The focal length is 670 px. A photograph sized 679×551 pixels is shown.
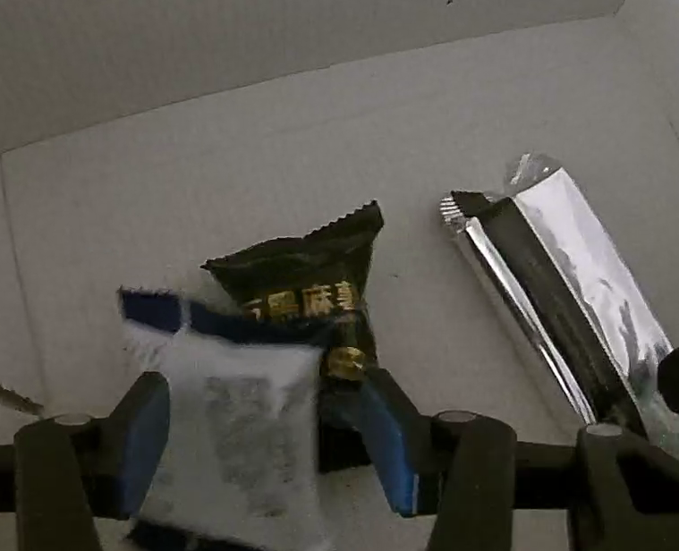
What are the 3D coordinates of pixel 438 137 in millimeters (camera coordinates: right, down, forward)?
(38, -52, 247)

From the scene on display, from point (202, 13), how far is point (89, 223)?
83 mm

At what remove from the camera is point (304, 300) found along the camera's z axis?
19.0cm

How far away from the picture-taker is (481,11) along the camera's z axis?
244 mm

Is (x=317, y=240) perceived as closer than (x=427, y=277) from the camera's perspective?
Yes

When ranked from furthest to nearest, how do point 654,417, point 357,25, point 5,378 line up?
1. point 357,25
2. point 654,417
3. point 5,378

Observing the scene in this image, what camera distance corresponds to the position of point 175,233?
0.23 metres

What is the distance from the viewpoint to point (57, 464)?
0.08 meters

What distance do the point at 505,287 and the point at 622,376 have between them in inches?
1.95

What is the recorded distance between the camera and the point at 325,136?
242mm

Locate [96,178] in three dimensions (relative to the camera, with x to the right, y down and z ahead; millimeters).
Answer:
(-87, -34, 227)

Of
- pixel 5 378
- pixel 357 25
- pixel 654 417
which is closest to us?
pixel 5 378

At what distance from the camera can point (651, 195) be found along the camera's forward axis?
0.25m

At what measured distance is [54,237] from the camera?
219 millimetres

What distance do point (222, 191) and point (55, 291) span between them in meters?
0.07

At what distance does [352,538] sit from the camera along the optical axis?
0.20 meters

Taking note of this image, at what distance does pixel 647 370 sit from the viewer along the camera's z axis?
204 mm

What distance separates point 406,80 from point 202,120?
80 mm

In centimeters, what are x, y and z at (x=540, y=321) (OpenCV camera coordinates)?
(6.5, 1.5, 20.9)

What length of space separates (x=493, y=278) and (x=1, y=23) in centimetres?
17.3

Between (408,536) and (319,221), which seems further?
(319,221)

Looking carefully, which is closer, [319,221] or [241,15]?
[241,15]
